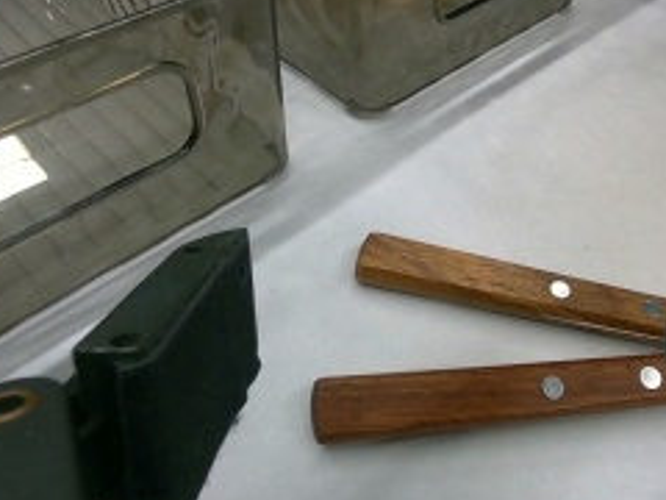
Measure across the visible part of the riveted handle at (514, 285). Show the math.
Physical span ~ 1.5 cm
Edges: (509, 313), (519, 264)
Apparent span = sqrt((519 - 509)**2 + (313 - 264)**2) = 50 px
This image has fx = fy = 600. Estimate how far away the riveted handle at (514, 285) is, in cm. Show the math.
Depth = focal length * physical span / apparent span = 600 * 1.5 / 50 = 18.0 cm
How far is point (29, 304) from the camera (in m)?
0.164
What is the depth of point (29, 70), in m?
0.129
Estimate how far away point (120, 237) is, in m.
0.175
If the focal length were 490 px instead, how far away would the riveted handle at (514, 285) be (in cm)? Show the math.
Depth = focal length * physical span / apparent span = 490 * 1.5 / 50 = 14.7 cm
